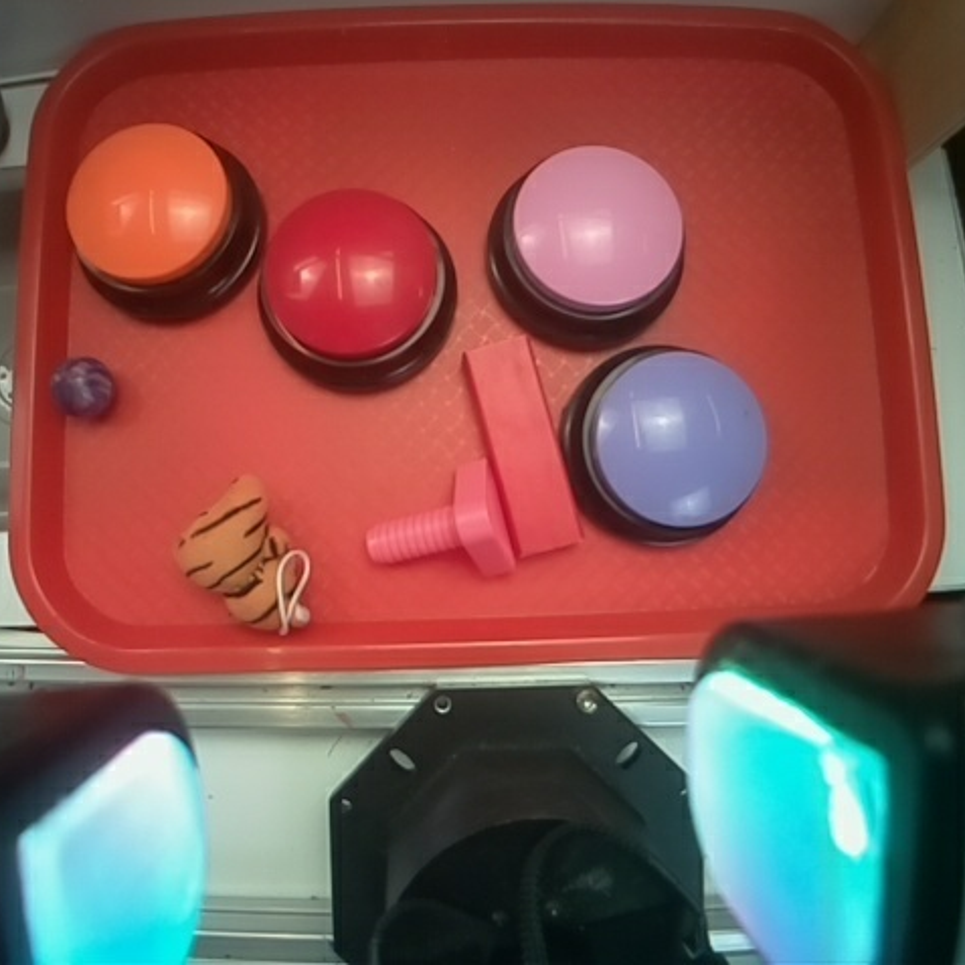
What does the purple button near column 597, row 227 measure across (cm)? From the image, the width of the purple button near column 597, row 227 is estimated at 7.1 centimeters.
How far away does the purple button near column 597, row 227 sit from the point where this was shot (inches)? The depth of the purple button near column 597, row 227 is 10.7 inches.
